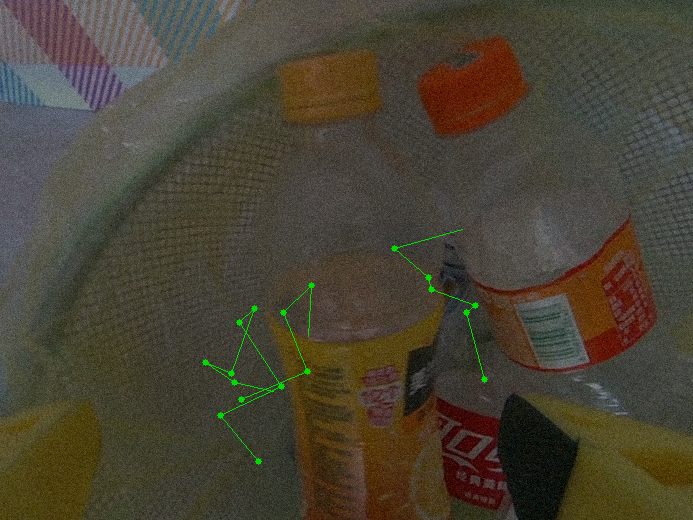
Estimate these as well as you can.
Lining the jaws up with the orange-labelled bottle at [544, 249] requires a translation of 0.079 m right and 0.002 m up.
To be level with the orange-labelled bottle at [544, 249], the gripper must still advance 0.069 m.
